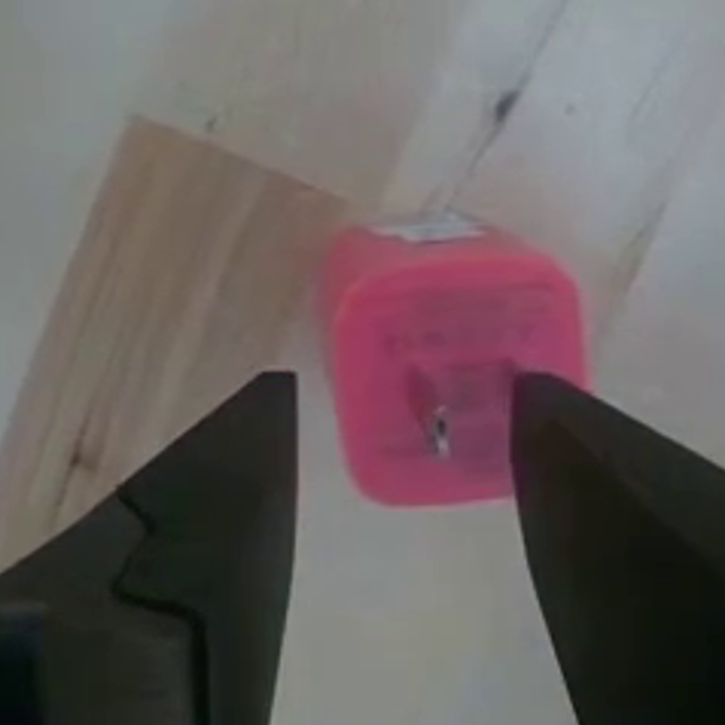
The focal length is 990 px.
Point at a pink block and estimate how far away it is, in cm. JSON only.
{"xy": [449, 303], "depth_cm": 13.0}
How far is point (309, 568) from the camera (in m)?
0.180
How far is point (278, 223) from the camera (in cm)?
16.9
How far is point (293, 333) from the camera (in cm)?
17.2
